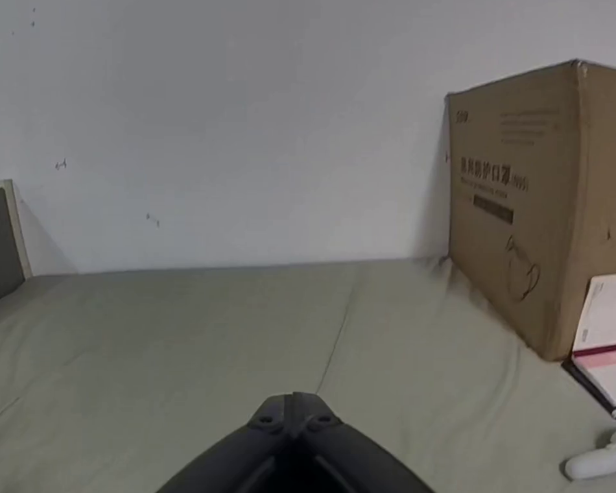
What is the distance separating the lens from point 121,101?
1000mm

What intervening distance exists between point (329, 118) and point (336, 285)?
1.560 feet

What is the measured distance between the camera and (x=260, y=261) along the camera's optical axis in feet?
3.73

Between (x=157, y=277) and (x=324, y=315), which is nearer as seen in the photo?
(x=324, y=315)

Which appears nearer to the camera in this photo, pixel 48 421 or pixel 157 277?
pixel 48 421

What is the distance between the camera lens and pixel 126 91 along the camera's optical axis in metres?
0.99

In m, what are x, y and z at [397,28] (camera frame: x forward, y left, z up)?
(0.938, -0.267, 0.633)

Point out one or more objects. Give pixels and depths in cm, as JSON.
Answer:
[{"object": "cardboard box", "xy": [575, 209], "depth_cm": 46.8}]

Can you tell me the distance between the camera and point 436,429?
0.43m

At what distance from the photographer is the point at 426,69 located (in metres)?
0.97

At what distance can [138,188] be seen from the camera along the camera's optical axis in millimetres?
1078

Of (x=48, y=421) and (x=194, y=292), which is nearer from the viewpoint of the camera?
(x=48, y=421)

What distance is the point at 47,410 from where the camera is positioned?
45.5 cm

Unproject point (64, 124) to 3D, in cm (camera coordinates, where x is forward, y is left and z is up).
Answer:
(101.5, 81.4, 41.5)

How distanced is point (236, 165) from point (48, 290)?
0.74 meters

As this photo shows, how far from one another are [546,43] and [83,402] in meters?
1.51

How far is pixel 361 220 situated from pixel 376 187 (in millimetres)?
109

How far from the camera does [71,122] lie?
3.325 ft
